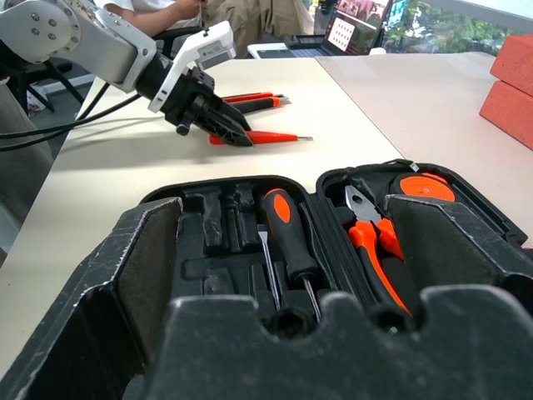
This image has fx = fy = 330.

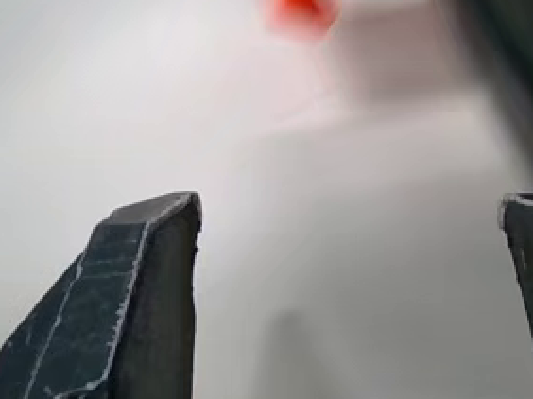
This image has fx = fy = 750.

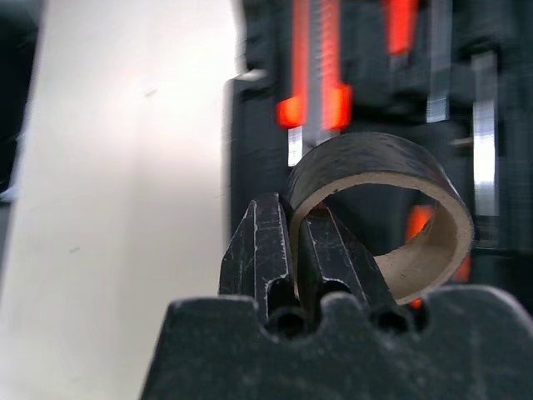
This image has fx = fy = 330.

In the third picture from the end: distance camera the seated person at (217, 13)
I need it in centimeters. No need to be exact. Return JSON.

{"answer_cm": 106}

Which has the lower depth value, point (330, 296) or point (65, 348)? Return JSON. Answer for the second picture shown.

{"answer": "point (65, 348)"}

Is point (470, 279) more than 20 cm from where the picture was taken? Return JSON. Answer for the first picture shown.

{"answer": false}

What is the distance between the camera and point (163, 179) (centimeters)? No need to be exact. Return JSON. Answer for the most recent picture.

{"answer_cm": 15}

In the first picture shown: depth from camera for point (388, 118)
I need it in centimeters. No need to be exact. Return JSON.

{"answer_cm": 45}

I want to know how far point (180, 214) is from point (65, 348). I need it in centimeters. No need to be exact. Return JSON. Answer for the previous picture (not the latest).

{"answer_cm": 3}

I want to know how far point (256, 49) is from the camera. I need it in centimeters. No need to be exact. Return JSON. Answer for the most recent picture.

{"answer_cm": 14}

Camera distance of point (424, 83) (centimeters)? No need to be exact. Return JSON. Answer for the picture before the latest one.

{"answer_cm": 13}

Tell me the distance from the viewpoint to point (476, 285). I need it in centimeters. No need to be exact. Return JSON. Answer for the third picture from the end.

{"answer_cm": 6}

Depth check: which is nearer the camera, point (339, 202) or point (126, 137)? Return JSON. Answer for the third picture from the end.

{"answer": "point (339, 202)"}

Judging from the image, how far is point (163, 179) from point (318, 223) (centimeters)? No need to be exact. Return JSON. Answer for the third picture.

{"answer_cm": 9}

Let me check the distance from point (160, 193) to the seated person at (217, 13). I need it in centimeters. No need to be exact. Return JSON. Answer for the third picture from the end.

{"answer_cm": 98}

